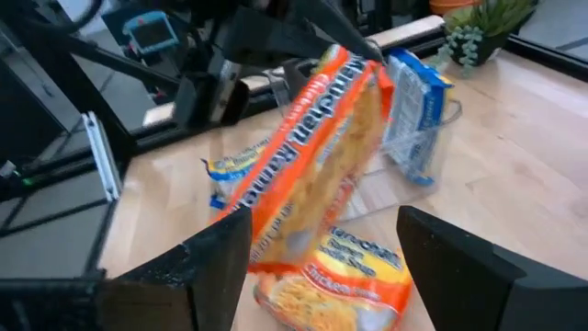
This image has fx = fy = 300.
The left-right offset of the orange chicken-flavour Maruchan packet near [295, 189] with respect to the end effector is 11 millimetres to the left.
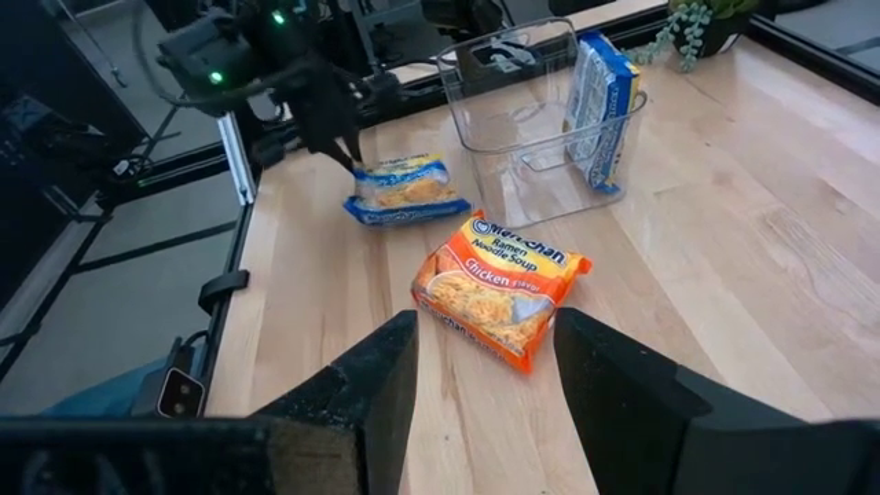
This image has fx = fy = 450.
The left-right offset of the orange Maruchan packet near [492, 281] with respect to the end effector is 32 millimetres to the right.
